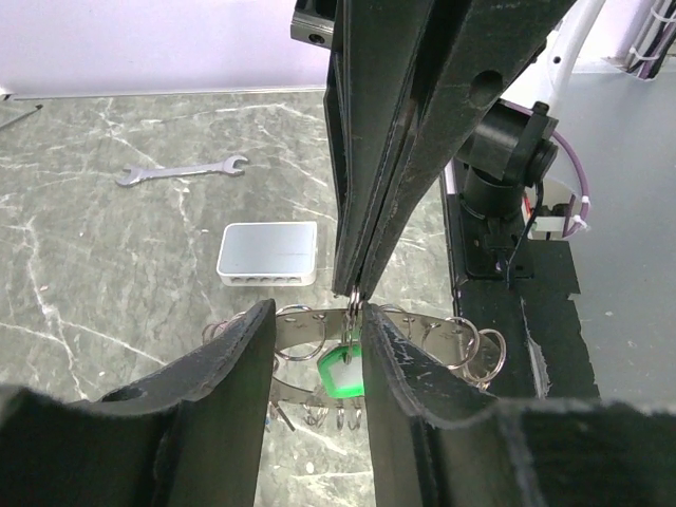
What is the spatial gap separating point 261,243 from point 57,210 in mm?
286

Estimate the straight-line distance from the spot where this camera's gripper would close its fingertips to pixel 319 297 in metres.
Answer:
0.330

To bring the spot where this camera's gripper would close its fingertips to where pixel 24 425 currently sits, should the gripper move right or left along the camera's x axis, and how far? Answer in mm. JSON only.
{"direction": "left", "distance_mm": 17}

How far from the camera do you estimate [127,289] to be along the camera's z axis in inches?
19.64

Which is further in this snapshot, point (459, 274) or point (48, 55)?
point (48, 55)

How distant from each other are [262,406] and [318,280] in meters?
0.371

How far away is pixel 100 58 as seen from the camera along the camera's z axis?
0.711 meters

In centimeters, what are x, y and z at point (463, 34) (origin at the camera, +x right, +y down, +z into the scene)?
(2.8, -4.9, 10.2)

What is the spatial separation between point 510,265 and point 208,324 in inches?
12.47

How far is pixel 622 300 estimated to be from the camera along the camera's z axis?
1.485 ft

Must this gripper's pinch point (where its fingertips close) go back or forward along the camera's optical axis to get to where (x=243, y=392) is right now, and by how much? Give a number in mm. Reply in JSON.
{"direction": "back", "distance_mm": 53}

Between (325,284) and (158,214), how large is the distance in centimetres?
23.3

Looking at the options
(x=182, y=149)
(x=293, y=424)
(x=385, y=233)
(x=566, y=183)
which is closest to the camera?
(x=385, y=233)

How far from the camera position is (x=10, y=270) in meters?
0.522

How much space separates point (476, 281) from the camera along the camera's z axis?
473mm

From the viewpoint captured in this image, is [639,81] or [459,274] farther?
[639,81]

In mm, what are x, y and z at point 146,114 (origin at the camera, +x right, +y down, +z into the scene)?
(-283, -205, 670)

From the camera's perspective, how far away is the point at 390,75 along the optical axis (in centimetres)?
11.3

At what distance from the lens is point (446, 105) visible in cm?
11.5

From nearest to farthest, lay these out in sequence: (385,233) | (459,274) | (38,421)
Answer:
(38,421) < (385,233) < (459,274)

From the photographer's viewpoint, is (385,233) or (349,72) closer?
(349,72)

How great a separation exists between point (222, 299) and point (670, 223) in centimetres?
49.9

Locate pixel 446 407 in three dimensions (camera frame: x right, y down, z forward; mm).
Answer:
(17, 23, 69)

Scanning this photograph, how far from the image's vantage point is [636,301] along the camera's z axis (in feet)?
1.479

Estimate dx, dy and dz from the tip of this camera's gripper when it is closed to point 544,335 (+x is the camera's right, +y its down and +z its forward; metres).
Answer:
(0.204, 0.060, 0.286)

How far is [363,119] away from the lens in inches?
4.74

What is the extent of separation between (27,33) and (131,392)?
82.4cm
